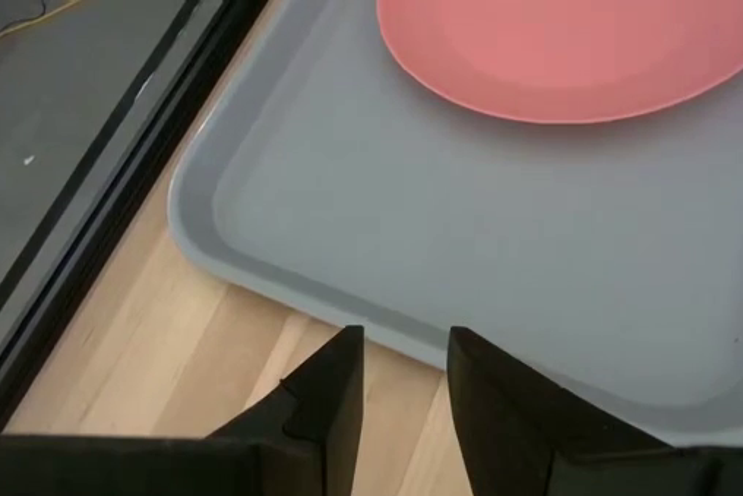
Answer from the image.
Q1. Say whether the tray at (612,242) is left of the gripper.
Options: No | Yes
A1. No

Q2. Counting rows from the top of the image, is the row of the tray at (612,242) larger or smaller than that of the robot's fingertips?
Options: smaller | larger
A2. smaller

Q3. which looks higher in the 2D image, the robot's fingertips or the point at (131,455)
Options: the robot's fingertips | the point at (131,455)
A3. the robot's fingertips

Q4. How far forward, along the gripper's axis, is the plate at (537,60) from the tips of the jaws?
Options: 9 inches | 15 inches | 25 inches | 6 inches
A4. 9 inches

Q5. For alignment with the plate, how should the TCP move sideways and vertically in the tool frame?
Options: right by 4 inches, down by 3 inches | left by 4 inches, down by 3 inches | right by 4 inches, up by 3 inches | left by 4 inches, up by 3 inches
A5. right by 4 inches, up by 3 inches

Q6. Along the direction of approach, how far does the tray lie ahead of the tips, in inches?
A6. 6 inches.

